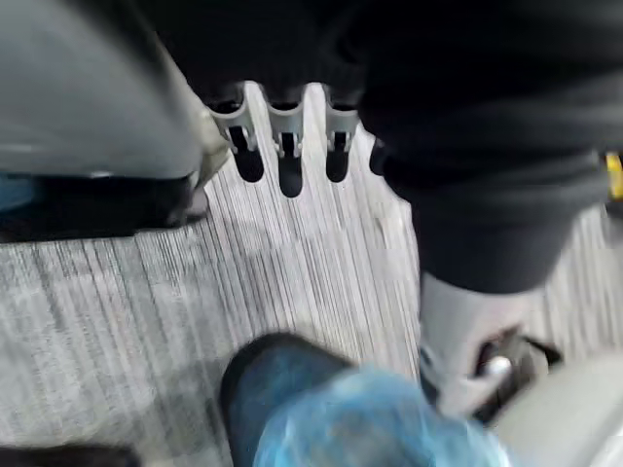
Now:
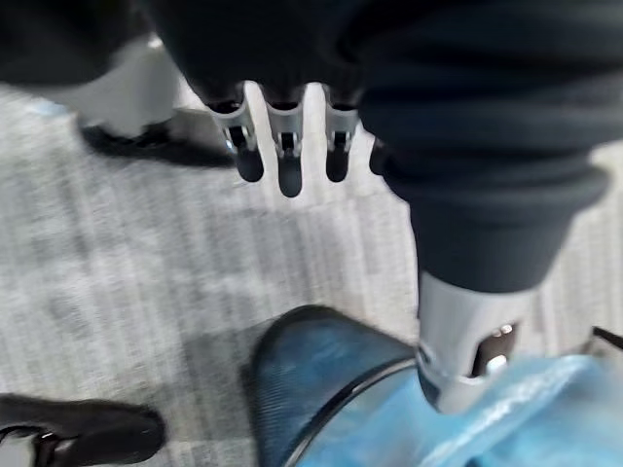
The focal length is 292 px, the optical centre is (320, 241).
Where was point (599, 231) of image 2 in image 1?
hidden
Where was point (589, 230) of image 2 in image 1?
hidden
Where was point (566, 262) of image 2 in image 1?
hidden
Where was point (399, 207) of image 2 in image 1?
[341, 248]
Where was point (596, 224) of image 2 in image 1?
hidden
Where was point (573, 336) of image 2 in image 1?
hidden
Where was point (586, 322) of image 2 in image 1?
hidden
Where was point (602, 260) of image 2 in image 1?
hidden
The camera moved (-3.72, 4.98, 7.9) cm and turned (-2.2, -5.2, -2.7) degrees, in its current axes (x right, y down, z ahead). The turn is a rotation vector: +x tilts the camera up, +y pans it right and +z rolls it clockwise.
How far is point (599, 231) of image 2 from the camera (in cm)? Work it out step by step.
In image 1: hidden, so can't triangulate
Depth ≈ 65.7 cm
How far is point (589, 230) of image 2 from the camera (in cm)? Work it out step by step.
In image 1: hidden, so can't triangulate
Depth ≈ 64.3 cm
